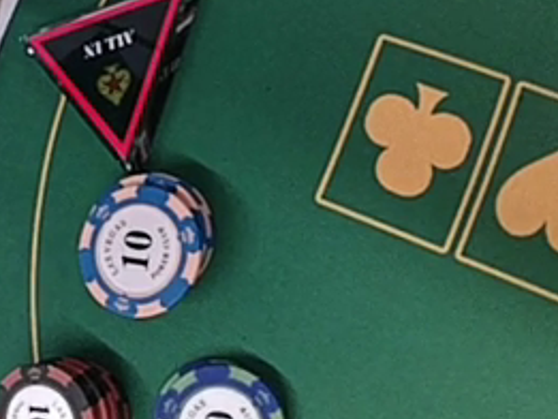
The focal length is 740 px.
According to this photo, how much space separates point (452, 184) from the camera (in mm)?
213

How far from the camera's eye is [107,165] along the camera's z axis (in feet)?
0.792

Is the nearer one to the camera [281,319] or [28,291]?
[281,319]

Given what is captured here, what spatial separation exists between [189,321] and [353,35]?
10.3 cm

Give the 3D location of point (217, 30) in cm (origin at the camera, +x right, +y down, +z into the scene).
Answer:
(-2.0, -5.9, 23.8)

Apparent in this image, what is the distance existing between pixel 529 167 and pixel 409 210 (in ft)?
0.124

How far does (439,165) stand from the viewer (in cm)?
21.5

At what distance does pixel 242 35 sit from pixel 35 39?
0.243ft

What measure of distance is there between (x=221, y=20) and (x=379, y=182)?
0.248ft

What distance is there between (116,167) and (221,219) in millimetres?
41

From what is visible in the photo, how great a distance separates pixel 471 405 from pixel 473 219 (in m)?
0.053

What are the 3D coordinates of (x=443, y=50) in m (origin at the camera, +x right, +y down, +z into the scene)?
(0.051, -0.047, 0.219)

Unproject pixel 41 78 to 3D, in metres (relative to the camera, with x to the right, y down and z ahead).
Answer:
(-0.085, -0.047, 0.253)

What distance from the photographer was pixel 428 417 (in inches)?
8.12

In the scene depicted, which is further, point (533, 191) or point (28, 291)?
point (28, 291)

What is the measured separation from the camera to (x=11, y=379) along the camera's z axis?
22.1 cm

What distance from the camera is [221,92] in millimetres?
235

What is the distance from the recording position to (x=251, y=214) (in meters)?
0.227

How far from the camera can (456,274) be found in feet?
0.689

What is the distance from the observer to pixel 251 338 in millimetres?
222

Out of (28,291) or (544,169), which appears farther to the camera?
(28,291)
